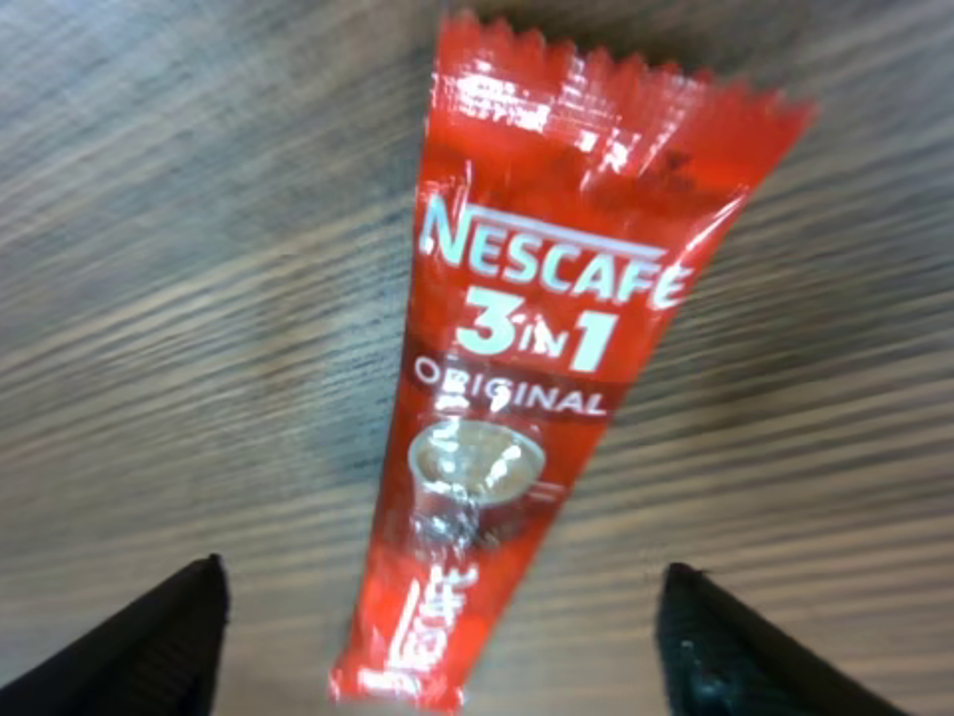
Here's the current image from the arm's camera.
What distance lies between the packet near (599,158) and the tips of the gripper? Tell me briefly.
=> My estimate: 0.06 meters.
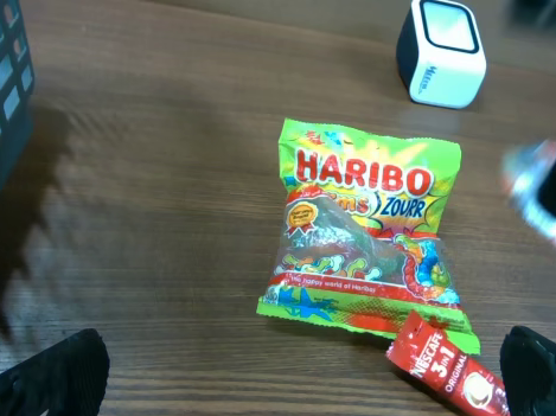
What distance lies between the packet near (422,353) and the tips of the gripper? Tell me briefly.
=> My estimate: 0.15 meters.
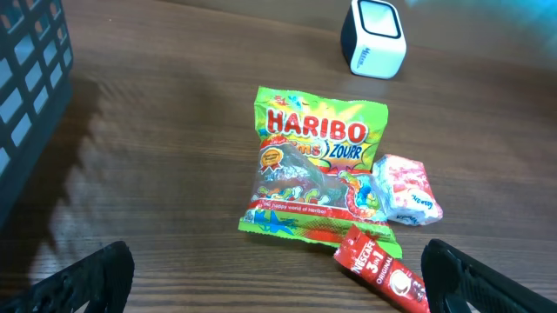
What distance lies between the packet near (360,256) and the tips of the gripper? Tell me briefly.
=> My estimate: 0.15 meters.
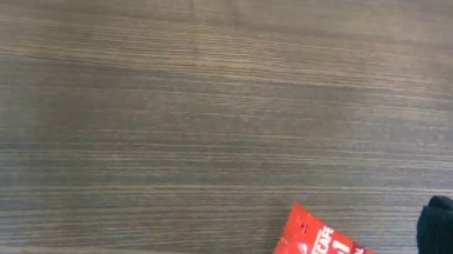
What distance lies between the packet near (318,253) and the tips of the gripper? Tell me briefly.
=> My estimate: 0.16 meters.
